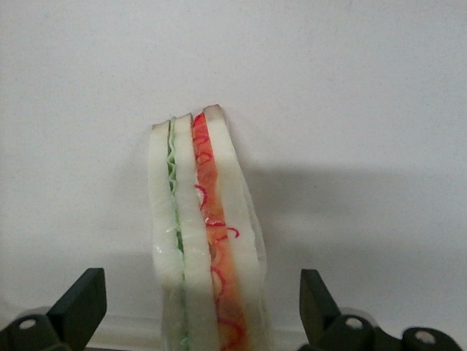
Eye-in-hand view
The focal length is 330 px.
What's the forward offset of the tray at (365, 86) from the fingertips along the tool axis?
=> Roughly 62 mm.
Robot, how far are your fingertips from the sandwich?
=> Roughly 22 mm.
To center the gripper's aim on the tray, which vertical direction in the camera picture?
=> Up.
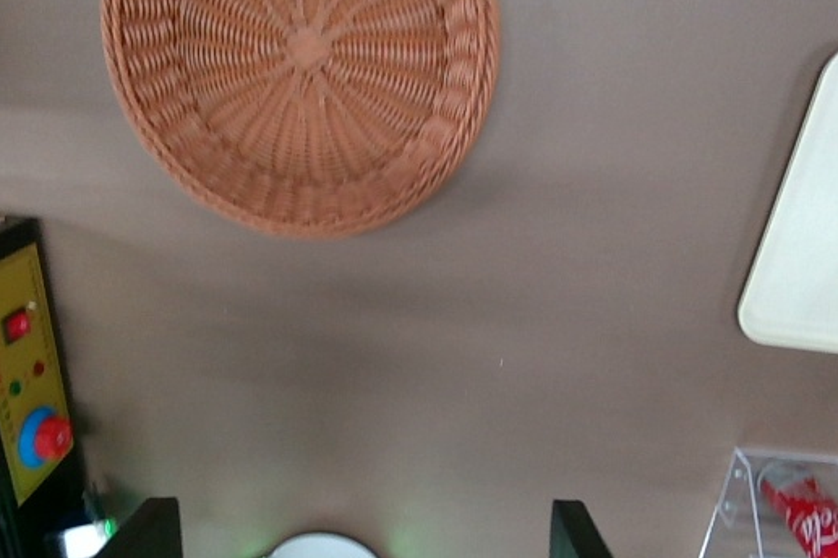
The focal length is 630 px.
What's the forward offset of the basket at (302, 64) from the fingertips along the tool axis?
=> Roughly 382 mm.
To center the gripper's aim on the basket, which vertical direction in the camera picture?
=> Up.
